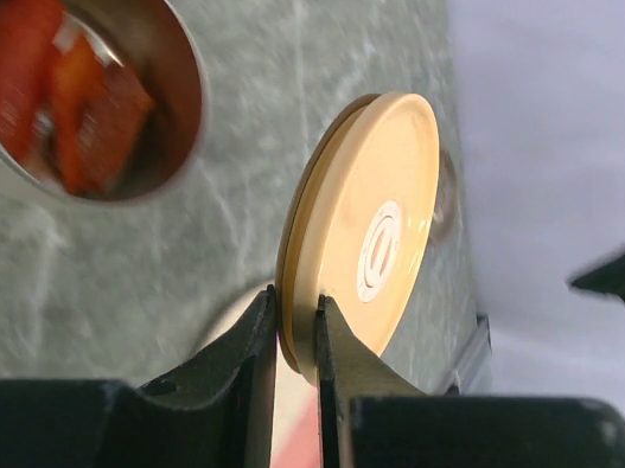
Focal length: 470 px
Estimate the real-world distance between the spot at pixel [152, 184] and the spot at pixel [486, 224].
0.704 metres
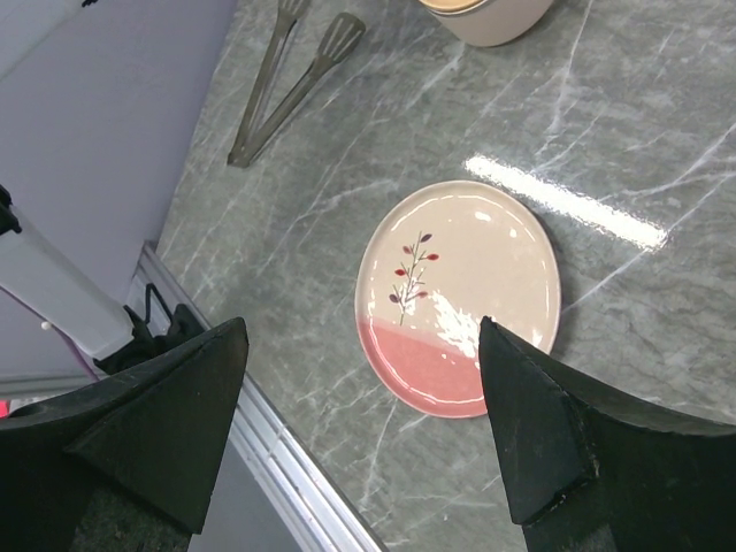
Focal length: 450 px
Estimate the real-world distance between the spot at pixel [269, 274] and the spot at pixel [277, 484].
0.260 metres
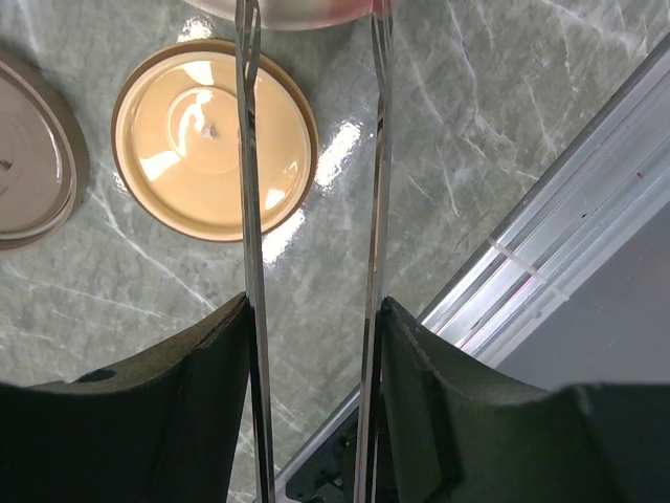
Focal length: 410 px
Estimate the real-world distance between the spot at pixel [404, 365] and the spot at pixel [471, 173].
0.203 metres
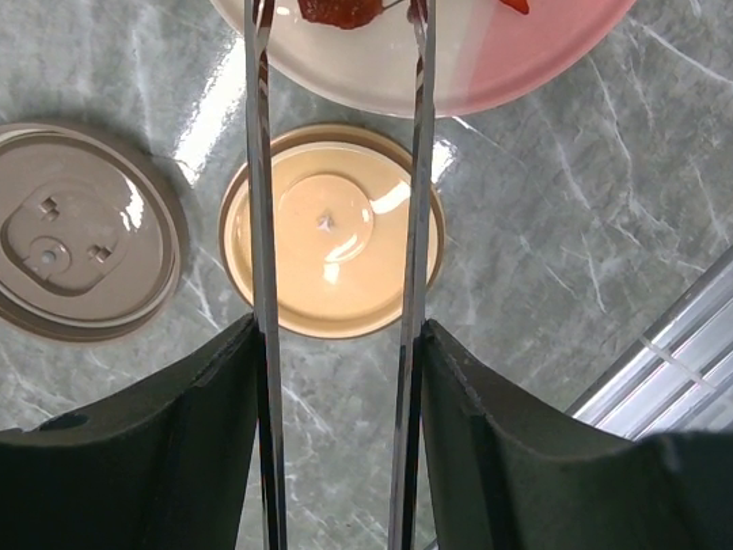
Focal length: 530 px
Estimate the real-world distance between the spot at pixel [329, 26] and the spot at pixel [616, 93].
0.138 metres
